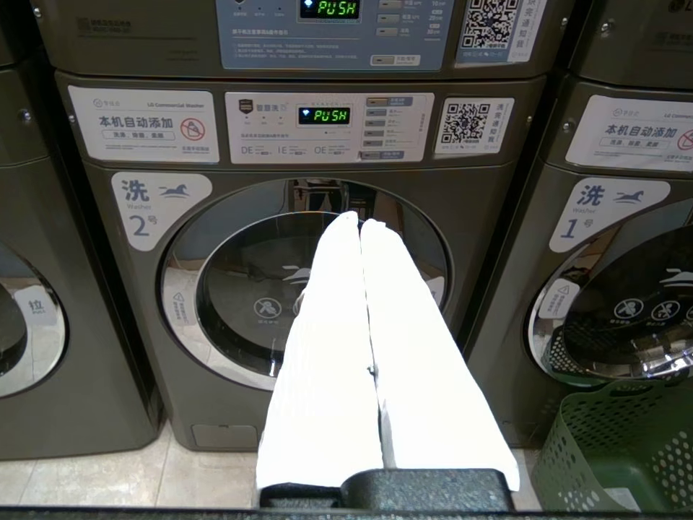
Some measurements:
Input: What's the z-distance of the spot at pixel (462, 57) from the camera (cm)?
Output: The spot at pixel (462, 57) sits about 62.6 cm away.
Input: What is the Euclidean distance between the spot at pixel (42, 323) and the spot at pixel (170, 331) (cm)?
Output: Around 23.8 cm.
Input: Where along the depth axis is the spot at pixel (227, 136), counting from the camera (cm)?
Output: 65.2 cm.
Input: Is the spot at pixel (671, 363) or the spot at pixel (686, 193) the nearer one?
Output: the spot at pixel (686, 193)
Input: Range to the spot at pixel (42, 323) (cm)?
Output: 85.7 cm or so.
